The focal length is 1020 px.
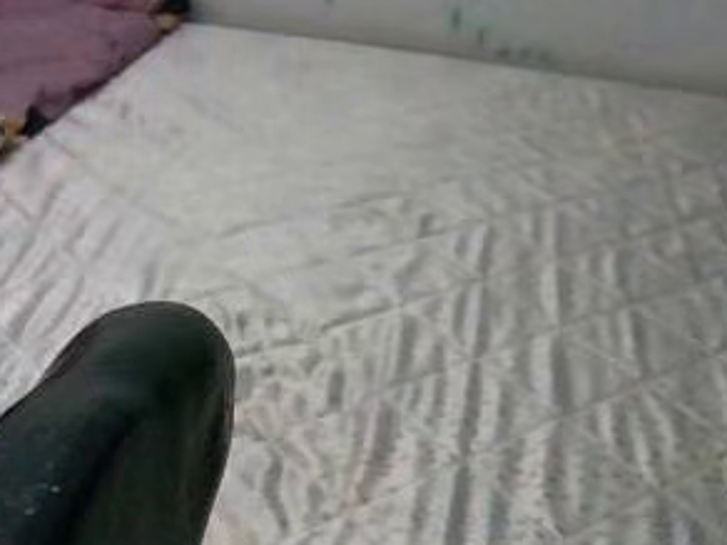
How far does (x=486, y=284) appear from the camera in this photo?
0.925m

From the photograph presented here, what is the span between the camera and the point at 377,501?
0.667m

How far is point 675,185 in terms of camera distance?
1158 mm

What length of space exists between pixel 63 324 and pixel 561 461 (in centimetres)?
40.9

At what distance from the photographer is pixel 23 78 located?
1.216 metres

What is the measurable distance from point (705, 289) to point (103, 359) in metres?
0.929

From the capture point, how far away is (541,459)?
0.712m

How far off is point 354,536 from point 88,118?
28.60 inches

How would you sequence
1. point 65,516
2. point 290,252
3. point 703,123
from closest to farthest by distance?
1. point 65,516
2. point 290,252
3. point 703,123

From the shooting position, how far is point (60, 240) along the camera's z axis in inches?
37.45

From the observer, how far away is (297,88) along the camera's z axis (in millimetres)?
1338

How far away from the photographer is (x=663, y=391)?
2.597ft

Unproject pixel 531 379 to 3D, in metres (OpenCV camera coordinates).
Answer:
(0.135, 0.086, 0.798)

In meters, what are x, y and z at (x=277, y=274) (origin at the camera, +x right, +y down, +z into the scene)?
(-0.075, 0.003, 0.918)

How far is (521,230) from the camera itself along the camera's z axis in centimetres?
102.9

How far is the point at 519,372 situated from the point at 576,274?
7.27 inches

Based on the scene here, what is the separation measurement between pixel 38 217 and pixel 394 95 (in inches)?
20.87

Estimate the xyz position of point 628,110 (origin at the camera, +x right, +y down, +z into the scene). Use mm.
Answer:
(366, -223, 1367)

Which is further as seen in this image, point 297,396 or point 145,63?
point 145,63

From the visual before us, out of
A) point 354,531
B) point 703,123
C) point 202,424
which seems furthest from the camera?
point 703,123

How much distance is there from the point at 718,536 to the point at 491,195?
1.726ft

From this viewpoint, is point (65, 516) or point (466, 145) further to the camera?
point (466, 145)

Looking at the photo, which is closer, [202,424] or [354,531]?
[202,424]
